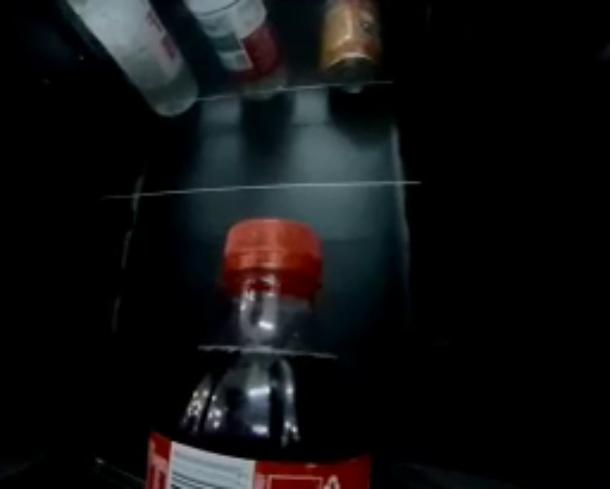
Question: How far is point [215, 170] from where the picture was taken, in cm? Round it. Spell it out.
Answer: Thirty-six centimetres.

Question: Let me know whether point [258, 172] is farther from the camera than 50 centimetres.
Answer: No.

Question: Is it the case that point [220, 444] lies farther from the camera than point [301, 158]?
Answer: No.

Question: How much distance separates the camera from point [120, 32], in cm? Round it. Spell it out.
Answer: Twenty-nine centimetres.

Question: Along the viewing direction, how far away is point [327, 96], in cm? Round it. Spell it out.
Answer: Thirty-seven centimetres.

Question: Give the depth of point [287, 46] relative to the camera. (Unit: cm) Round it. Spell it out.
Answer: Thirty-five centimetres.

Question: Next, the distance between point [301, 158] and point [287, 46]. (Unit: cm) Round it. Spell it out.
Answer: Twelve centimetres.

